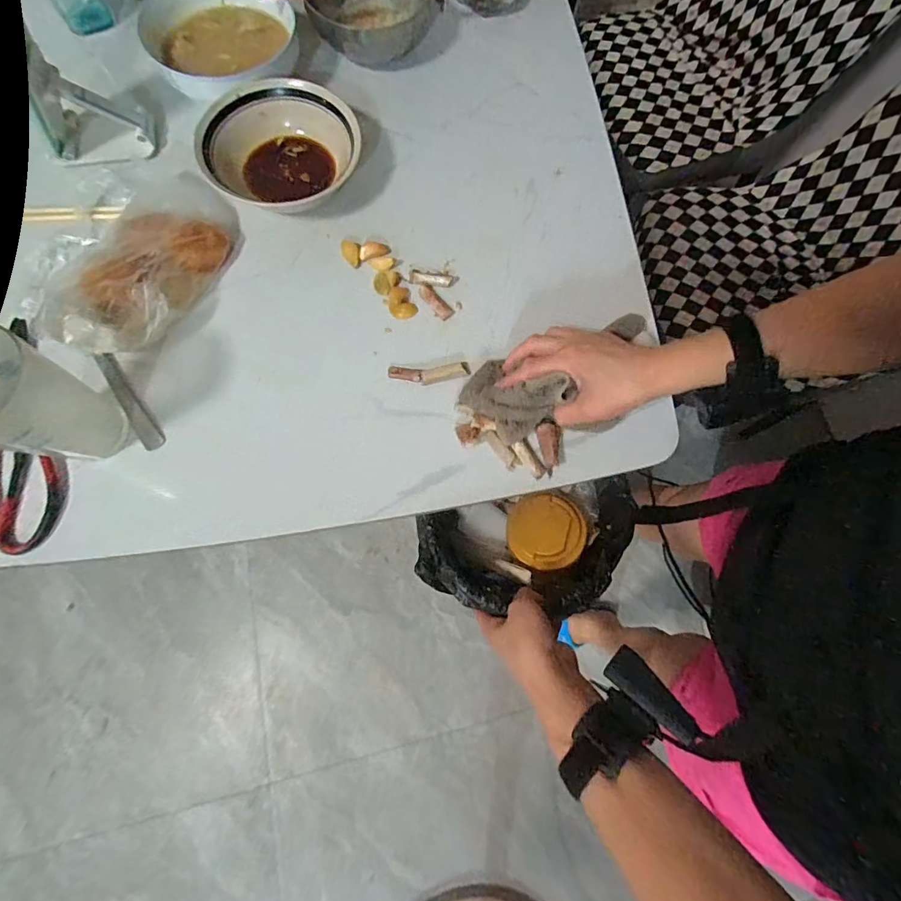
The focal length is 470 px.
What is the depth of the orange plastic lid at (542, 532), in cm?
51.9
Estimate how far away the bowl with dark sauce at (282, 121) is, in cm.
52.9
